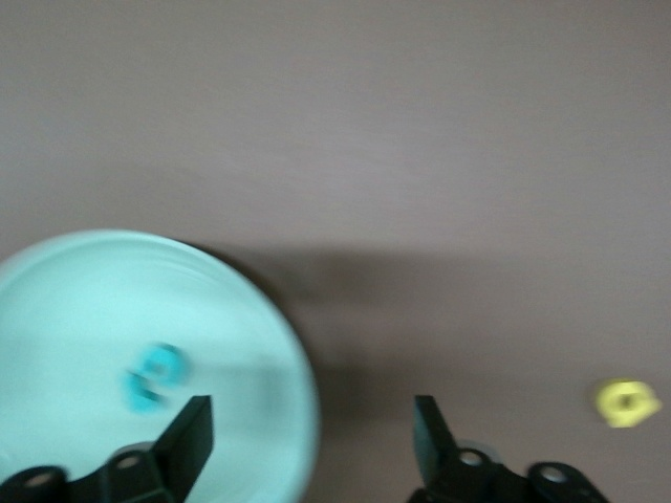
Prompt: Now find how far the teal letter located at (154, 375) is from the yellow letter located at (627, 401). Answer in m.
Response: 0.275 m

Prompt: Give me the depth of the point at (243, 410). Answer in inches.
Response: 9.2 in

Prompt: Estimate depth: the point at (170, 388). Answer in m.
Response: 0.236 m

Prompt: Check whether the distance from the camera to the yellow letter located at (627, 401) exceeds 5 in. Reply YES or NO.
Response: YES

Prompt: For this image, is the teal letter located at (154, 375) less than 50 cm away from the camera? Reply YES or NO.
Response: YES

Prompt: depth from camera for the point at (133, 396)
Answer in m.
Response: 0.234 m

